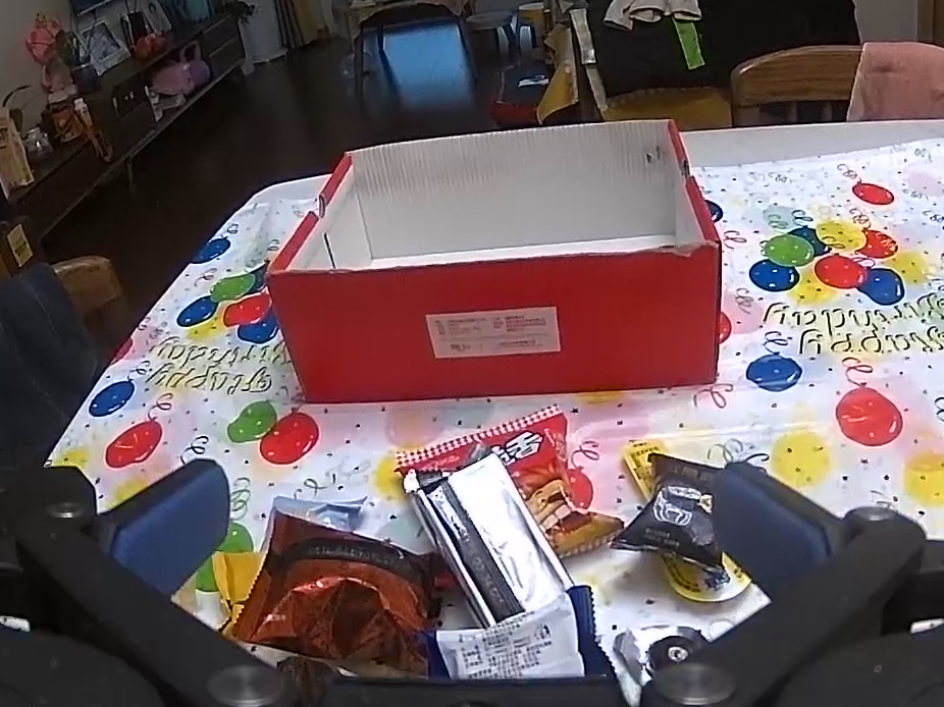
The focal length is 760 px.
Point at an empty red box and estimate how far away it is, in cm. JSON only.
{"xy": [502, 327], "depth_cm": 47.4}
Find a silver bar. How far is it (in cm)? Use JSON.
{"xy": [490, 540], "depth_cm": 35.2}
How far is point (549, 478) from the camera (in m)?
0.393
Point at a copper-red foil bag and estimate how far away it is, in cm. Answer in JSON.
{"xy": [336, 588], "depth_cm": 32.3}
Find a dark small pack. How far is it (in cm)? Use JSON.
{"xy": [675, 520], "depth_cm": 35.3}
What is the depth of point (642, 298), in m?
0.452
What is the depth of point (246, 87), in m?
4.340
